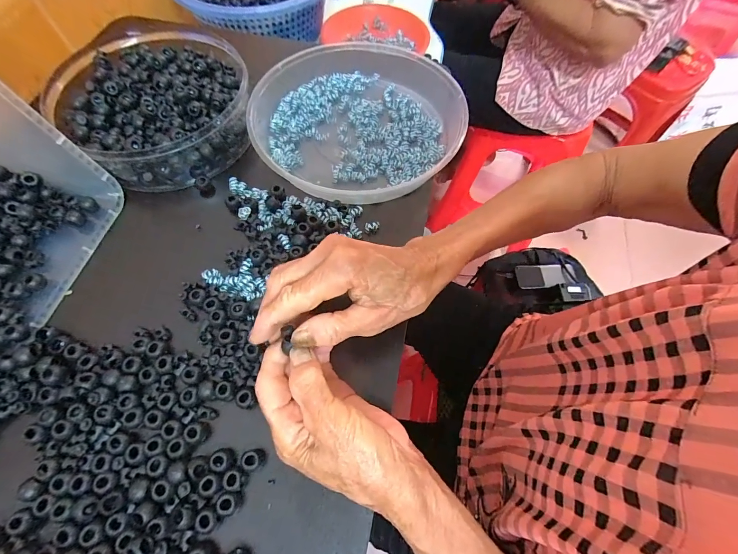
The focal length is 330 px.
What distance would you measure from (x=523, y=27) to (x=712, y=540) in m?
0.853

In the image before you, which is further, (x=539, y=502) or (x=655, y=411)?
(x=539, y=502)

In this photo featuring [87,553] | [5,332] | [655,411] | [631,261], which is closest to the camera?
[655,411]

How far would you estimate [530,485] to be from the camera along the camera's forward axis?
0.257 meters

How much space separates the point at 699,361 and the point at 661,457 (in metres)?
0.057

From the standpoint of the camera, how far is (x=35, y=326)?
11.08 inches

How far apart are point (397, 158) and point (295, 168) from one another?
113mm

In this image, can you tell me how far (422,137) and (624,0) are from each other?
0.433 meters

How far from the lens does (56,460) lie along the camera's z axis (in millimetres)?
237

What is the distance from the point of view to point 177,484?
0.230 m

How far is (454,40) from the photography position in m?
0.910

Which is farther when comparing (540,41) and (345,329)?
(540,41)

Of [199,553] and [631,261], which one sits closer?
[199,553]

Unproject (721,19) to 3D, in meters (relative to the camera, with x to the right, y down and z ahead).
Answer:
(1.814, -1.328, 1.720)

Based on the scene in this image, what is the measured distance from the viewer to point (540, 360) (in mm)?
314

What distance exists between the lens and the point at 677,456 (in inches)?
6.34

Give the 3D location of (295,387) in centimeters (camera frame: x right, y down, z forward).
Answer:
(-4.6, 6.8, 20.6)

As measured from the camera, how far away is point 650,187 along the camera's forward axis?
0.272 metres

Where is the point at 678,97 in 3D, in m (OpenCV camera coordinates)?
(0.884, -0.511, 0.952)

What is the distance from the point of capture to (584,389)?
261 mm

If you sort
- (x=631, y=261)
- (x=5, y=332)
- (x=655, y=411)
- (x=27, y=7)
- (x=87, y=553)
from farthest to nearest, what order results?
1. (x=631, y=261)
2. (x=27, y=7)
3. (x=5, y=332)
4. (x=87, y=553)
5. (x=655, y=411)

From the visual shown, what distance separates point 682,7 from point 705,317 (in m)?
0.678

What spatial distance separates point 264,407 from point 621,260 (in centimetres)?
91.6
